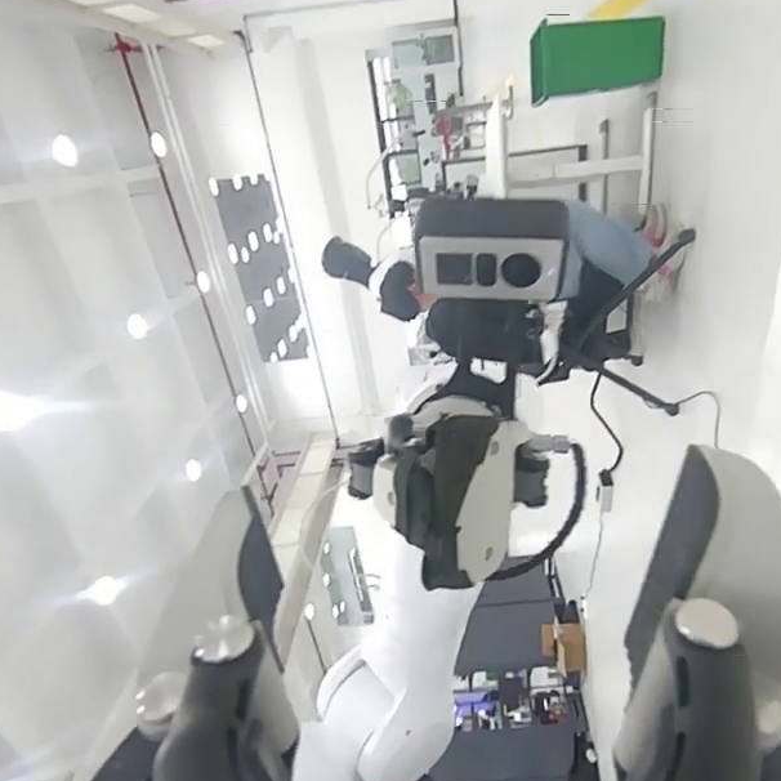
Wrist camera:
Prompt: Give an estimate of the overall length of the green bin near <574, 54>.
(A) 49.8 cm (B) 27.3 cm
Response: (A) 49.8 cm

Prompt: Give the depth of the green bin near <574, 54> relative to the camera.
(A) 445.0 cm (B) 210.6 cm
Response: (B) 210.6 cm

